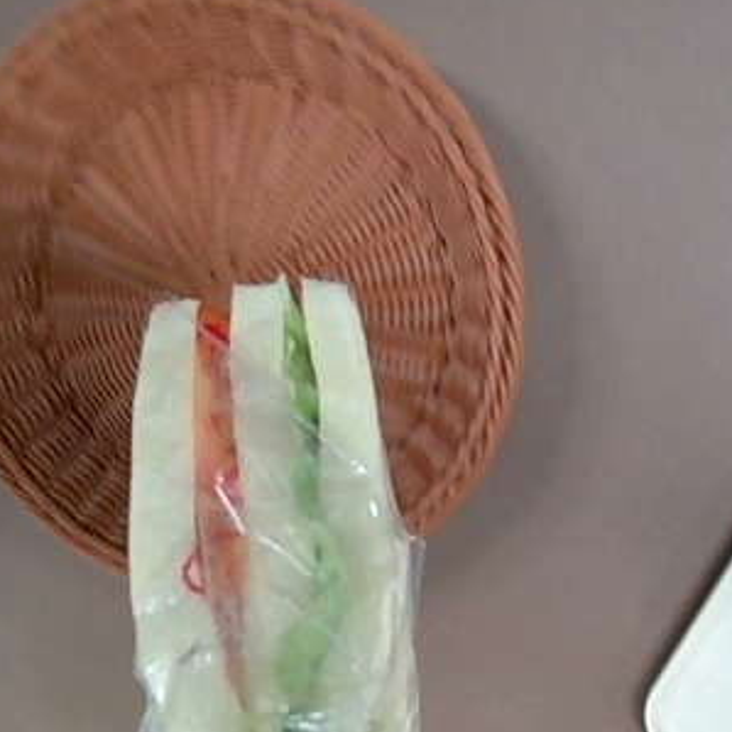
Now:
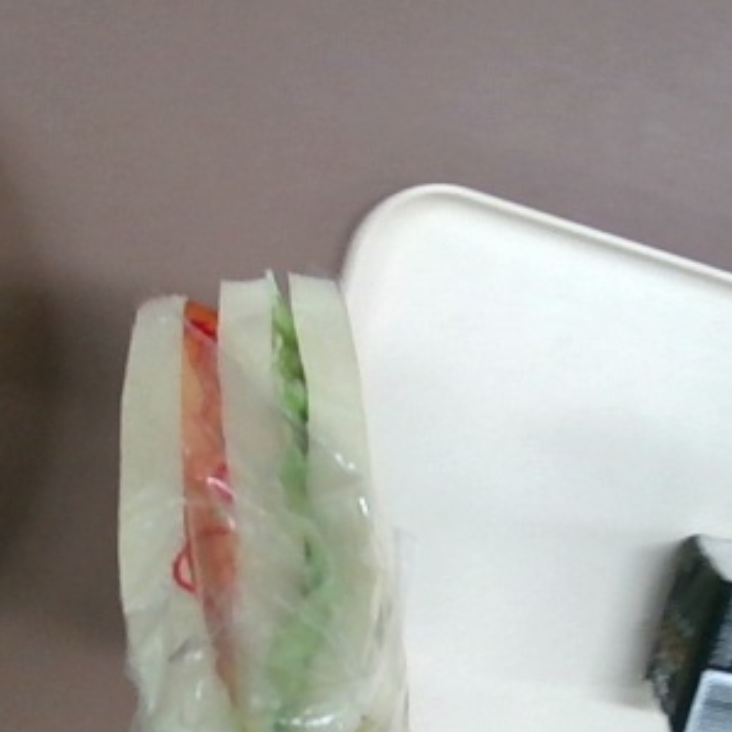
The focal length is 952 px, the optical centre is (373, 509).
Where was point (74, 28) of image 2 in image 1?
[660, 151]
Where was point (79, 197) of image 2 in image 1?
[627, 283]
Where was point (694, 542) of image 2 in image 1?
out of view
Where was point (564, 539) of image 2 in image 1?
out of view
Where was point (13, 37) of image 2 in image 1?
[607, 153]
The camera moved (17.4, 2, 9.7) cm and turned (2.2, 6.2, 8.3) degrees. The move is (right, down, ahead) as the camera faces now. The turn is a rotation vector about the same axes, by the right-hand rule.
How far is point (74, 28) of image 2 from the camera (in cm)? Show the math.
Match in image 1: (660, 151)
Lens distortion: small
Corrected for the turn = (660, 151) rotated by (-2.2, -6.2, -8.3) degrees = (498, 171)
Shift in x = 498 − 74 = 424 px
Pixels from centre = 498 − 373 = 125 px
Depth = (focal length × move right − pixels from centre × move ahead) ÷ shift = (952 × 17.4 − 125 × 9.7) ÷ 424 = (16564.8 − 1212.5) ÷ 424 = 15352.3 ÷ 424 = 36.2 cm
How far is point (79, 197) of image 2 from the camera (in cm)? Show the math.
Match in image 1: (627, 283)
Lens distortion: small
Corrected for the turn = (627, 283) rotated by (-2.2, -6.2, -8.3) degrees = (487, 300)
Shift in x = 487 − 79 = 408 px
Pixels from centre = 487 − 373 = 114 px
Depth = (focal length × move right − pixels from centre × move ahead) ÷ shift = (952 × 17.4 − 114 × 9.7) ÷ 408 = (16564.8 − 1105.8) ÷ 408 = 15459 ÷ 408 = 37.9 cm
